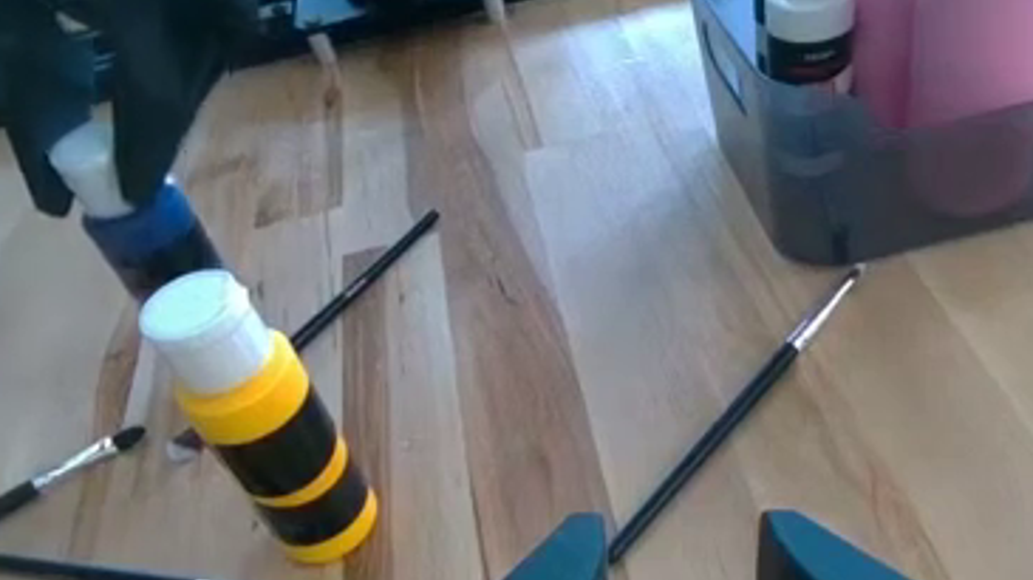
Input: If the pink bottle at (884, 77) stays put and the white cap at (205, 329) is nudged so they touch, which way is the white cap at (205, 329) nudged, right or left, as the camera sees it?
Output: Right.
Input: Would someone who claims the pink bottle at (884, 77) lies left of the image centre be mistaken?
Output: Yes.
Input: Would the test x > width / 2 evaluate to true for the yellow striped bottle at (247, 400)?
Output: No.
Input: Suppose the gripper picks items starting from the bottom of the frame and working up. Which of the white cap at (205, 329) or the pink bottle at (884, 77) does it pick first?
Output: The white cap.
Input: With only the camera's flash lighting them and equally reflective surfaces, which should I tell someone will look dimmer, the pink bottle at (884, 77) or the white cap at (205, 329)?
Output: The pink bottle.
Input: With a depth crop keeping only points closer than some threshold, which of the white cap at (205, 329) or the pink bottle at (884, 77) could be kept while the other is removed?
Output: The white cap.
